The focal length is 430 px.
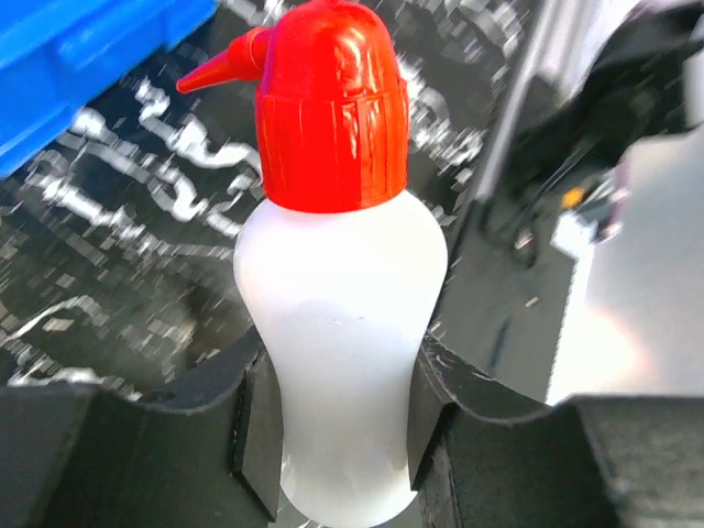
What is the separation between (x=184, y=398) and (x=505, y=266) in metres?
0.321

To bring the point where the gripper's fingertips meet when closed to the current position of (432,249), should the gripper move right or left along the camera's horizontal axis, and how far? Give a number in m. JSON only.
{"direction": "right", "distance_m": 0.020}

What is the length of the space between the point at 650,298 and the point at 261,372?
17.80 inches

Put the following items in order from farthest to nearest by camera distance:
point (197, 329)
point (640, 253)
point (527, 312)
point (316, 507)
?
1. point (640, 253)
2. point (527, 312)
3. point (197, 329)
4. point (316, 507)

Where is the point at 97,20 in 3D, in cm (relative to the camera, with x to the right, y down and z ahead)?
(-12.2, -11.8, 20.2)

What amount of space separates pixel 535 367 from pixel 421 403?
11.19 inches

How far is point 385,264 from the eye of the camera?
88 mm

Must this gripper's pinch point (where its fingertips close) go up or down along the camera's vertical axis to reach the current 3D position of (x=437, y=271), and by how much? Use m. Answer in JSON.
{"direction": "up", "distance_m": 0.019}

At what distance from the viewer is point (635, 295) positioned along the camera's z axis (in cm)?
41.2

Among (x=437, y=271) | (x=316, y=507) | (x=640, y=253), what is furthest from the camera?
(x=640, y=253)

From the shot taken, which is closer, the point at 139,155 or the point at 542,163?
the point at 139,155

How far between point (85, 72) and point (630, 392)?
47.6cm

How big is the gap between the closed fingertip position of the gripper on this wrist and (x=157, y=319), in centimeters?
15.4

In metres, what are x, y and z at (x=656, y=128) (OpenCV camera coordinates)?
(0.204, -0.094, 0.286)

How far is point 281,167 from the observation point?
0.280 ft

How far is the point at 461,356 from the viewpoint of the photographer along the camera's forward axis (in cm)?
11.5

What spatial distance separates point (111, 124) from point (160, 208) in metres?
0.061

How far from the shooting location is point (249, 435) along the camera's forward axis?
0.270 feet

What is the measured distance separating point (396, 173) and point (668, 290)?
0.466 meters

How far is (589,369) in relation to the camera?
0.369 m

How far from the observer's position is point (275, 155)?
0.085 meters

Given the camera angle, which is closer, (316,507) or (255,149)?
(316,507)

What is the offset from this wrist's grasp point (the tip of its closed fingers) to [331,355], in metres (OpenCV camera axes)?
(-0.003, 0.000, -0.055)

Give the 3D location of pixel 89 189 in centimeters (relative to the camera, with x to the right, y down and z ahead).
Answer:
(-15.8, -4.7, 25.4)

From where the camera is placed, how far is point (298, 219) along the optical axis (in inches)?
3.48

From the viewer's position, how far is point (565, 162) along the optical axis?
0.346m

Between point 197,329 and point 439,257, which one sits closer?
point 439,257
